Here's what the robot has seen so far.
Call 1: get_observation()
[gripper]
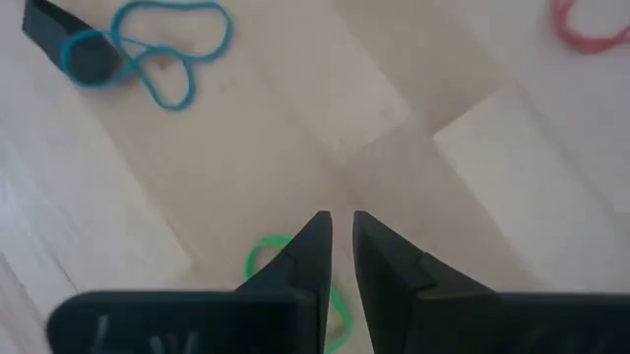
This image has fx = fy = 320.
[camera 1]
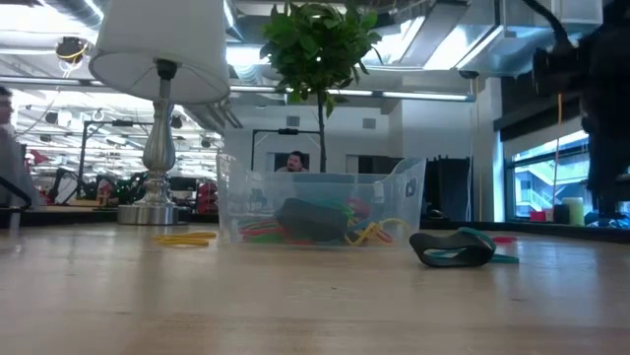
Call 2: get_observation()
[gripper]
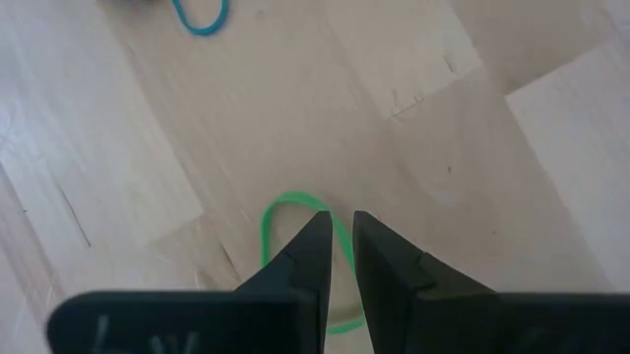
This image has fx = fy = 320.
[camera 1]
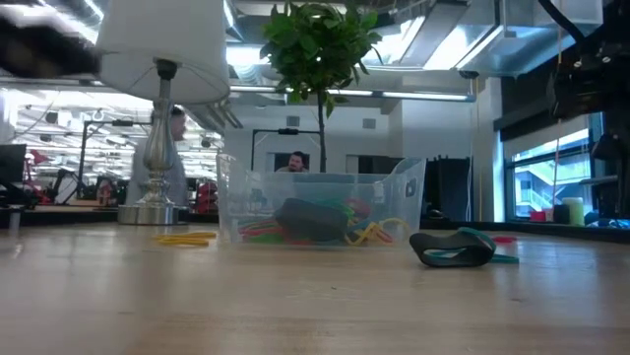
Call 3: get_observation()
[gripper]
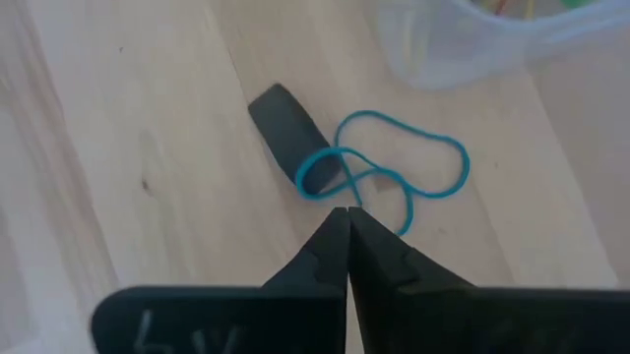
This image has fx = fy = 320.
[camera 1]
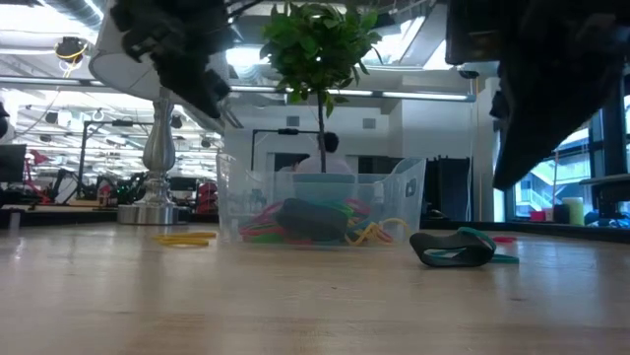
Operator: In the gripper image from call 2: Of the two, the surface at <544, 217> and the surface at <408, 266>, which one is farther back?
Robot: the surface at <544, 217>
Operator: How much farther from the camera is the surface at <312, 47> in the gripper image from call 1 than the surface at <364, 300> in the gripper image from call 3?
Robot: 84 mm
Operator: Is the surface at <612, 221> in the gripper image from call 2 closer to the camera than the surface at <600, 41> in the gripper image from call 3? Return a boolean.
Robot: true
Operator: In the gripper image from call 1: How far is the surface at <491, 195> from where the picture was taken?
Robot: 156 mm
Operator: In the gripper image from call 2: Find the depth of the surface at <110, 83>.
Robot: 159 mm
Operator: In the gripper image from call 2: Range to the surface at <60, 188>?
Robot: 166 mm
